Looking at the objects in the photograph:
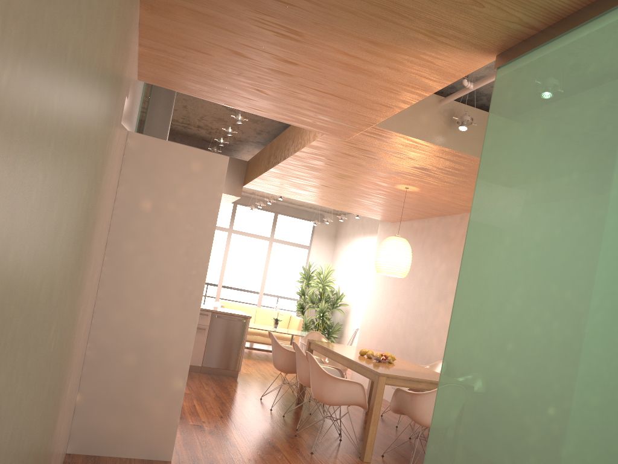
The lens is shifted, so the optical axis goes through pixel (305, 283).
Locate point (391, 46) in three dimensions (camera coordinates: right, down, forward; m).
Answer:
(0.41, -1.11, 2.50)

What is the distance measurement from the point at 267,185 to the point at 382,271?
8.37 ft

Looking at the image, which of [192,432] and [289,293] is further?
[289,293]

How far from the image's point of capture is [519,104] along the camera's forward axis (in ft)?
7.20

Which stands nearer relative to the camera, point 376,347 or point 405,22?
point 405,22

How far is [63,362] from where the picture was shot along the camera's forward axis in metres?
2.16

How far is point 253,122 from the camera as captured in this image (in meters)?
6.85

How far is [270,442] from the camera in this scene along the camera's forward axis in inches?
190

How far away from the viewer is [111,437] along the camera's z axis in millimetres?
3771

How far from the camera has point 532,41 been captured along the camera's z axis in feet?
7.14

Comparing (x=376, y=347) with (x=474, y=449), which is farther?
(x=376, y=347)

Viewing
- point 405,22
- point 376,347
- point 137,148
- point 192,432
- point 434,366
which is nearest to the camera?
point 405,22

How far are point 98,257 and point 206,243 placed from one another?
96 cm

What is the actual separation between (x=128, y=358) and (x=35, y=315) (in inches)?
105

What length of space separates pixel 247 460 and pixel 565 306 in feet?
10.2

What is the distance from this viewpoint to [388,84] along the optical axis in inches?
116

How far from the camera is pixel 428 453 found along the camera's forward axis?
236cm

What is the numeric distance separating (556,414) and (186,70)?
2826 millimetres

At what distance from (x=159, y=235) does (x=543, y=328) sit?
2.75 metres

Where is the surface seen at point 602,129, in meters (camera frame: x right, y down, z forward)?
(0.98, -0.51, 1.76)

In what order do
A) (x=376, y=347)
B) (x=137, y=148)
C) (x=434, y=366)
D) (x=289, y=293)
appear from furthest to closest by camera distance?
1. (x=289, y=293)
2. (x=376, y=347)
3. (x=434, y=366)
4. (x=137, y=148)

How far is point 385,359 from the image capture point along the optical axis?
567 cm

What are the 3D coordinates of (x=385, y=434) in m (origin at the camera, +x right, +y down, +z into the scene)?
(0.90, 1.68, 5.96)
